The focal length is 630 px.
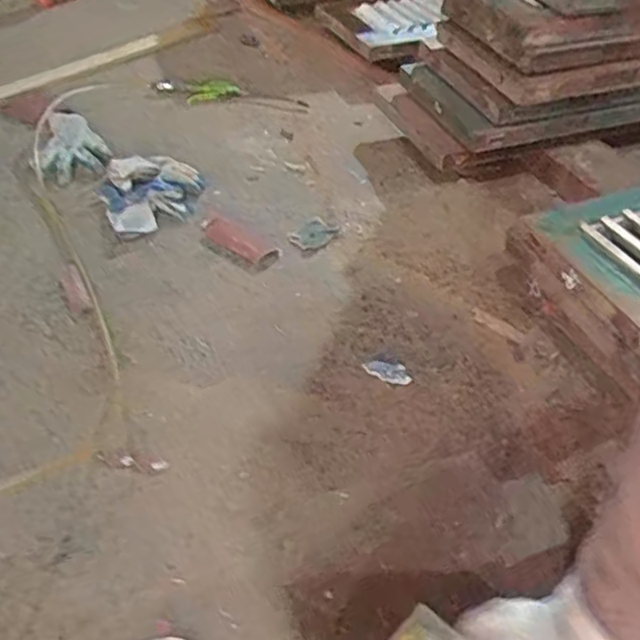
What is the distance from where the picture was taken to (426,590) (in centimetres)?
66.8

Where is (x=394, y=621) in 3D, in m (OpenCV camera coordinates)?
(0.076, 0.308, 0.643)

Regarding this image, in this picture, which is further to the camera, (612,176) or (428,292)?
(612,176)

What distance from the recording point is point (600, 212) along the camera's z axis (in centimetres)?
85.8

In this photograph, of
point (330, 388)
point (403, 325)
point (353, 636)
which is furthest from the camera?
point (403, 325)

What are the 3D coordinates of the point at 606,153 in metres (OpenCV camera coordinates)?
(0.550, -0.320, 1.209)

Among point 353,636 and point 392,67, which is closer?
point 353,636

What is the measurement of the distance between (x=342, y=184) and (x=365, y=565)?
0.71 metres

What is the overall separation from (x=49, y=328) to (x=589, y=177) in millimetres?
989

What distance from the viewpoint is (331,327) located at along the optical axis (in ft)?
3.03

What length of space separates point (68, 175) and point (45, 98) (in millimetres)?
220

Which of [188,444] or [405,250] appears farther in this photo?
[405,250]

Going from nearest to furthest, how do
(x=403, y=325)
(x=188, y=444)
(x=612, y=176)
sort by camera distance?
(x=188, y=444) < (x=403, y=325) < (x=612, y=176)

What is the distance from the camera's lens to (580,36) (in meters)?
1.00

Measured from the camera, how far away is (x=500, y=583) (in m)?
0.69

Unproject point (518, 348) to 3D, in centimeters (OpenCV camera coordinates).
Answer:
(29.2, 4.1, 92.7)

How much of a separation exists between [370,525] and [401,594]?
80mm

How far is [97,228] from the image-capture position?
1.00 metres

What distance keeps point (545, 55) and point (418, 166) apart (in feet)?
0.97

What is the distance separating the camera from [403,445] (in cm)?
79.6

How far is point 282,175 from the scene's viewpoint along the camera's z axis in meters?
1.19

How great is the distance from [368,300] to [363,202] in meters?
0.24

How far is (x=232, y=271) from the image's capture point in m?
0.99
